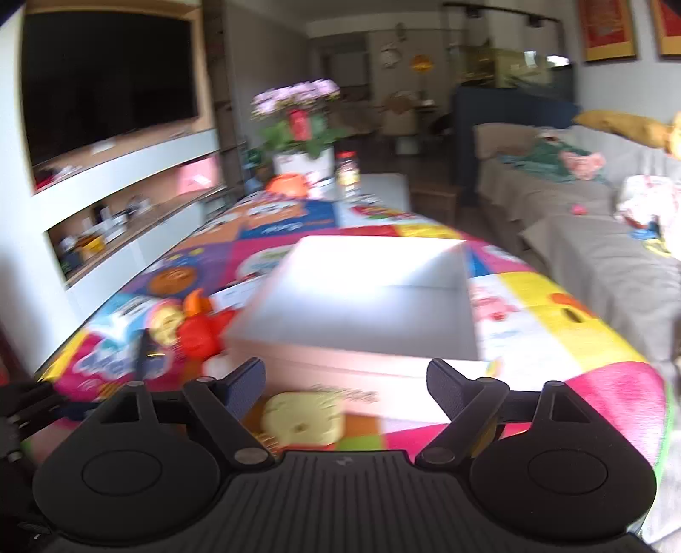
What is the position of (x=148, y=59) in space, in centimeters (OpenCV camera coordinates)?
(-140.4, -162.6, 148.6)

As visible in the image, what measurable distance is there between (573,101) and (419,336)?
245.8 cm

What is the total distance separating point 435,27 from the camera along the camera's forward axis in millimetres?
3793

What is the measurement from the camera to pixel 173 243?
6.516 ft

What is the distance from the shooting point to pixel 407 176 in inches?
121.72

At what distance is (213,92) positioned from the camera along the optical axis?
231.5 centimetres

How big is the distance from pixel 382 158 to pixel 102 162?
11.277 feet

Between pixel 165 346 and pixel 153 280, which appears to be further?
pixel 153 280

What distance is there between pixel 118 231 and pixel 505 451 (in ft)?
7.370

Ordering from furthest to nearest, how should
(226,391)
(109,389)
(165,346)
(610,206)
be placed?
(610,206) → (165,346) → (109,389) → (226,391)

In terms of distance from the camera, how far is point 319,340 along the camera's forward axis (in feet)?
1.063

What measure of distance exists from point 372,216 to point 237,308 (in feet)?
1.216

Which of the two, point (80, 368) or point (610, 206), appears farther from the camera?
point (610, 206)

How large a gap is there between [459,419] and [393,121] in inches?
159.25

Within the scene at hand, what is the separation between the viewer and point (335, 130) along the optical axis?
53.76 inches

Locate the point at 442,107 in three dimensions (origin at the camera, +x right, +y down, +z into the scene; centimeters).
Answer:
(137.1, -255.0, 383.8)

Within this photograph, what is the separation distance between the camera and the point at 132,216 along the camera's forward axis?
1.870m

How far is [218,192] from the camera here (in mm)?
2381

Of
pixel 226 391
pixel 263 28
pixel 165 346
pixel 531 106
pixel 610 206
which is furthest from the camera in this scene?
pixel 263 28

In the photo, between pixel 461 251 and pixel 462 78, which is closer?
pixel 461 251

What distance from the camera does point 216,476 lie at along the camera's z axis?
0.154 ft

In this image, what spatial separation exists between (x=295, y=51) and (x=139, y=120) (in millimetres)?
3549

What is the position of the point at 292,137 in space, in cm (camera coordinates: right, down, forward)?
(-23.4, -65.9, 127.4)
